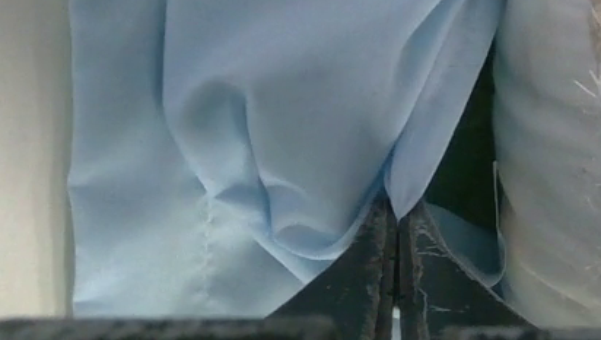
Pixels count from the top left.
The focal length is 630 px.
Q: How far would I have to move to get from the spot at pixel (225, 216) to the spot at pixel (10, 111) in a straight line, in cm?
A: 4.9
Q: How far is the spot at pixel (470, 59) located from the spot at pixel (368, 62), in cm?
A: 2.2
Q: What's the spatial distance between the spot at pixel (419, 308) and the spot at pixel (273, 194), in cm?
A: 6.2
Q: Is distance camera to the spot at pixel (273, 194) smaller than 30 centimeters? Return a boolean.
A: true
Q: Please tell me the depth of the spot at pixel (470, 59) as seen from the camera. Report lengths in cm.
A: 13.0
